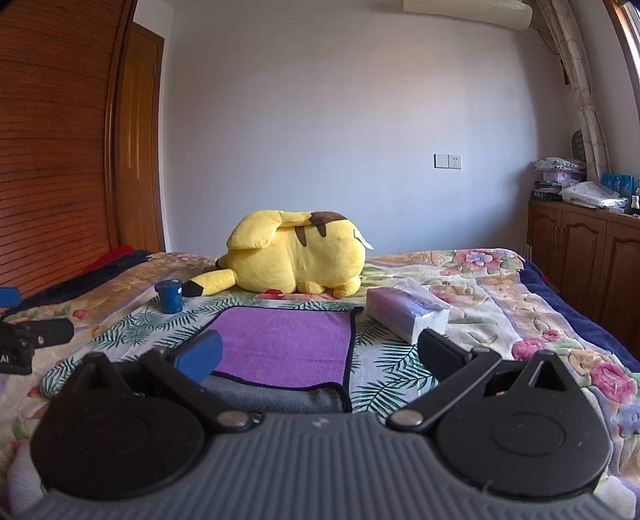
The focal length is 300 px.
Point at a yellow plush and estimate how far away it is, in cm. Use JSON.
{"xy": [287, 251], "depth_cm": 76.7}
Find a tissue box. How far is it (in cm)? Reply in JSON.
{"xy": [407, 311], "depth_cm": 47.6}
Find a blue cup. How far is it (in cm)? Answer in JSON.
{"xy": [170, 289], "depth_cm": 58.4}
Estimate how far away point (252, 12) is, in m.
1.449
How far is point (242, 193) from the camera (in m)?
1.794
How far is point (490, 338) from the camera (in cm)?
49.9
